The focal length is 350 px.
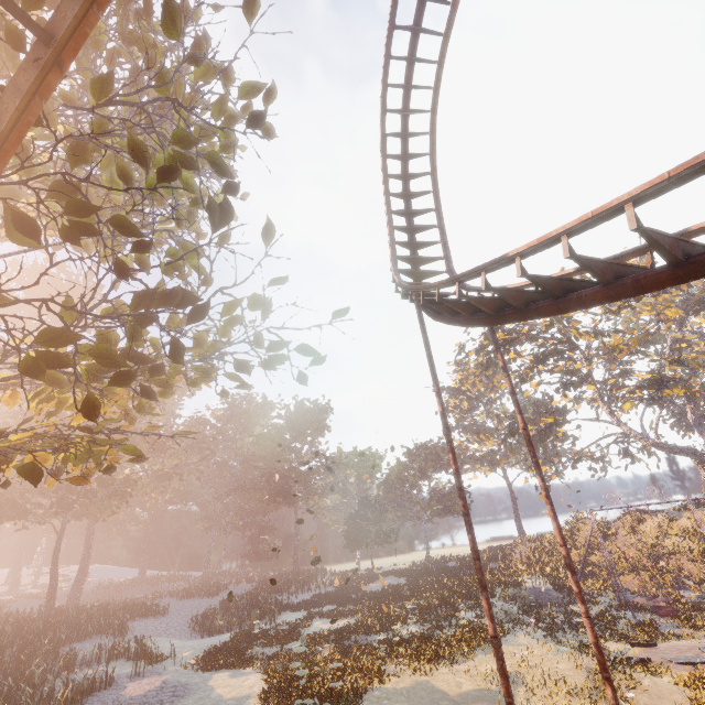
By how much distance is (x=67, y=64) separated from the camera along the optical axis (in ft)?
10.1

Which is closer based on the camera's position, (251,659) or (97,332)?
(97,332)

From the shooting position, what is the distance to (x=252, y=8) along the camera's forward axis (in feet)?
25.2

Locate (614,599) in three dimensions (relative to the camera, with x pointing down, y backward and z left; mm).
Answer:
(17923, -25547, -18961)

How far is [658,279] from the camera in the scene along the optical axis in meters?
5.18

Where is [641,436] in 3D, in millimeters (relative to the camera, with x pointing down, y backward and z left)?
(8345, -34906, -28634)

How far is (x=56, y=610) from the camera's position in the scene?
3575 cm

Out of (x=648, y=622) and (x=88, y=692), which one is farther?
(x=648, y=622)

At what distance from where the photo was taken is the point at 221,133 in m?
8.87

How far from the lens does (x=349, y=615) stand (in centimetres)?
2586

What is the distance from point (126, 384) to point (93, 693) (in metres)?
22.2

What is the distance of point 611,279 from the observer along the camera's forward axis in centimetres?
571

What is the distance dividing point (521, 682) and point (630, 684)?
3.80 metres

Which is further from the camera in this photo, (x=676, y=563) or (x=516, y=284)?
(x=676, y=563)

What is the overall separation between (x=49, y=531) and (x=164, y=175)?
84987 mm

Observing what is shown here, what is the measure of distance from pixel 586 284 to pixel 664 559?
35518 mm

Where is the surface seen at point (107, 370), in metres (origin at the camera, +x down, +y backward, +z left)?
(0.38, -7.45, 5.18)

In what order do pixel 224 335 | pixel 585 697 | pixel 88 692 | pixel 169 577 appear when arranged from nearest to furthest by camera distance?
pixel 224 335 < pixel 585 697 < pixel 88 692 < pixel 169 577

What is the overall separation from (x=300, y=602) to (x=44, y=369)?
1402 inches

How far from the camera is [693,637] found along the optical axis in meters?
17.7

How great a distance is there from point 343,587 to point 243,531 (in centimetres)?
4317

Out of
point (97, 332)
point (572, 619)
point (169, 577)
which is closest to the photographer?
point (97, 332)

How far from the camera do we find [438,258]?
46.3ft
